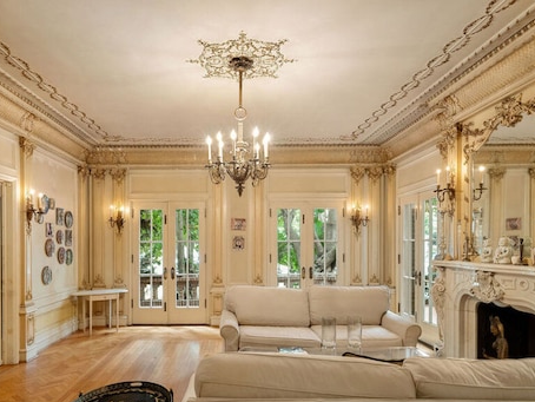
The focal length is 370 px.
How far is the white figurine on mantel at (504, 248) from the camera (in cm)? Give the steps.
Endpoints: (506, 236), (501, 264)
Actual size ≈ 25.8 cm
Size in the image = √((506 - 501)² + (264 - 236)²) = 28 px
Distance from the camera = focal length × actual size / size in the image = 370 × 25.8 / 28 = 340.9 cm
